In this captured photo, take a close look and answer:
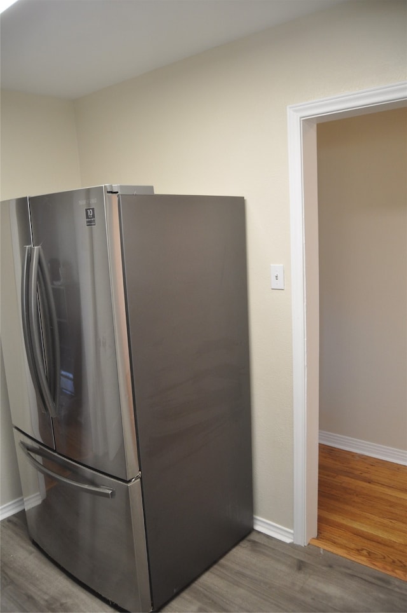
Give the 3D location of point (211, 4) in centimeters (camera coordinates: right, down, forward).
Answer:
(3, -114, 179)

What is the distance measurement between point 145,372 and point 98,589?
1031mm

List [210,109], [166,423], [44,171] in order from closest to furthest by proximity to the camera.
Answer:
[166,423] → [210,109] → [44,171]

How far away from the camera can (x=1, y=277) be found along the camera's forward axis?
7.43ft

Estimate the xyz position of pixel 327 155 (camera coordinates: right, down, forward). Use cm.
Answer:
(82, -99, 311)

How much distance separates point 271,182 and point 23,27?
3.95 ft

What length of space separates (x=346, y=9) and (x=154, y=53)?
89 centimetres

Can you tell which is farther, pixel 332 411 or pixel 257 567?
pixel 332 411

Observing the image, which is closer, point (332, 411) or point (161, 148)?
point (161, 148)

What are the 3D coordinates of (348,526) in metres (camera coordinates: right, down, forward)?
(0.76, 1.16, 2.49)

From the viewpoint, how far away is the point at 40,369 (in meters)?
2.09

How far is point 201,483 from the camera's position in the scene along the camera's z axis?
7.09ft

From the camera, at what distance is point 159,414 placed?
6.34 feet

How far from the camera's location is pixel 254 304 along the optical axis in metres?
2.34

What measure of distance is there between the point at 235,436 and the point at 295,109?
5.05ft

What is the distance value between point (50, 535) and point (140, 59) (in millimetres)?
2361

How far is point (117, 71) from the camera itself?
2.52m

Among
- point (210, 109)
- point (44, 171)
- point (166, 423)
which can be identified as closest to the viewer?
point (166, 423)

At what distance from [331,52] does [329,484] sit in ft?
7.71

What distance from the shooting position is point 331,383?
3.32 m

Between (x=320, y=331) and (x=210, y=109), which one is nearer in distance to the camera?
(x=210, y=109)

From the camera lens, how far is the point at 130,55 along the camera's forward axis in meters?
2.28

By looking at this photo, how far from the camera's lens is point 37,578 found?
7.33ft
